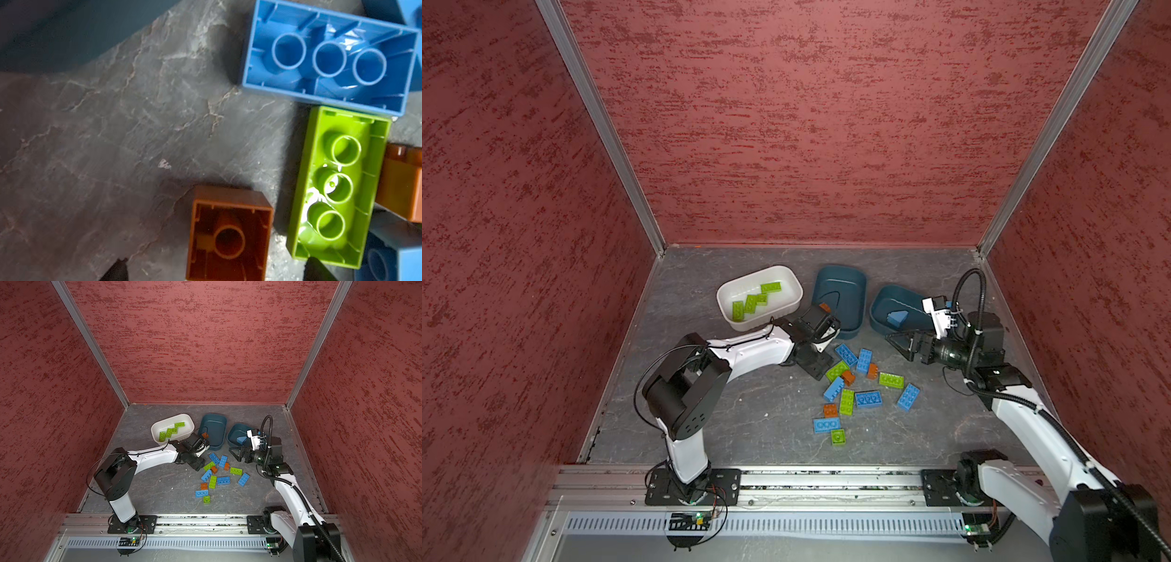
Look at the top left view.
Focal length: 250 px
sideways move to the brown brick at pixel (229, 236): Right 0.7 cm.
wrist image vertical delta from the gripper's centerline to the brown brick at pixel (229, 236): Up 0.3 cm.
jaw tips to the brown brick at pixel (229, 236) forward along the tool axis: 1.4 cm.
